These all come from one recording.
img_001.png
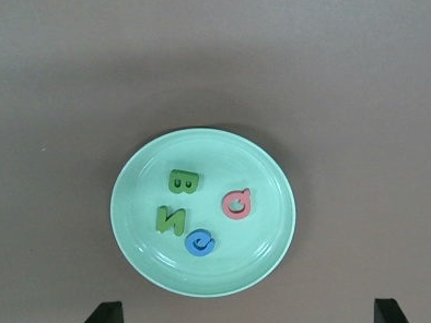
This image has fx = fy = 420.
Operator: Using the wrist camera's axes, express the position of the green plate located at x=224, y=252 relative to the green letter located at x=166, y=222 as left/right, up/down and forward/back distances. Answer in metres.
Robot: 0.062 right, 0.039 down, 0.021 forward
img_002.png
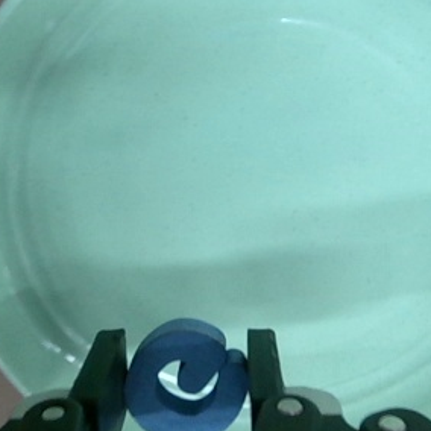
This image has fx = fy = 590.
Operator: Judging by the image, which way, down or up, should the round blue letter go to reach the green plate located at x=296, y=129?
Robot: up
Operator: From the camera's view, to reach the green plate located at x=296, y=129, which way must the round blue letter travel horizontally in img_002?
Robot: right
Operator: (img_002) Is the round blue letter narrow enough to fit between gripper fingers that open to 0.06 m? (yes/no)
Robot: Yes.
